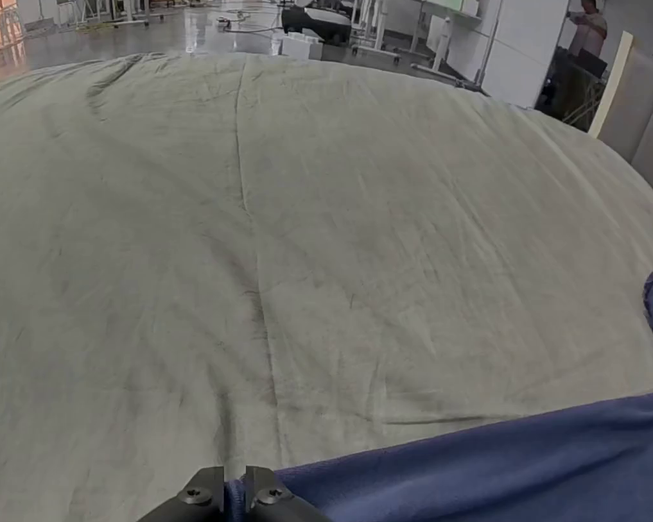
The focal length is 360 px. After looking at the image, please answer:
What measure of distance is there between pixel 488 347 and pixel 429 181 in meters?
0.205

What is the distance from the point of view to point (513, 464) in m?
0.147

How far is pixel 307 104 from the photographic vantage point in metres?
0.489

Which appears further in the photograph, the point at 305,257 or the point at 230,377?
the point at 305,257

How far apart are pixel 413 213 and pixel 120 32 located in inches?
196.71

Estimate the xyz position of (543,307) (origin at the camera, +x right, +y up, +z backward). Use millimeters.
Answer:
(184, -31, -277)

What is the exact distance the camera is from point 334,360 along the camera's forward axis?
0.636ft

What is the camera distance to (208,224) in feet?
0.832

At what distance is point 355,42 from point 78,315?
4299 mm

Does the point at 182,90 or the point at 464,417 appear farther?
the point at 182,90

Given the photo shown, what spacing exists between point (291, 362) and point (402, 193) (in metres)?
0.217

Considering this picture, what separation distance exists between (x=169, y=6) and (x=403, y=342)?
7068 mm

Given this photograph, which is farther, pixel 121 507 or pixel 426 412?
pixel 426 412

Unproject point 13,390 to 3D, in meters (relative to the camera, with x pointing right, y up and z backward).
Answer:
(-0.157, -0.064, -0.129)

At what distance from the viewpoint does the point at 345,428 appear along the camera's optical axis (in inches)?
6.55

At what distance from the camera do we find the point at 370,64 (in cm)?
309.7

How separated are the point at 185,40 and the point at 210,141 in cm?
374.4

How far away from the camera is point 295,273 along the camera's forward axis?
0.236 m

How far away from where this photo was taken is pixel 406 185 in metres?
0.361

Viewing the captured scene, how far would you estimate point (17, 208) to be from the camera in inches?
9.05

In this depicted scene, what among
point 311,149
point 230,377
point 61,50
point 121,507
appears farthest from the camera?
point 61,50

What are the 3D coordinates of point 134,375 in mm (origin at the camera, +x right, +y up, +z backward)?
(-94, -56, -157)

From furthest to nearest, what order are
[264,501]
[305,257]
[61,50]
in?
[61,50] → [305,257] → [264,501]
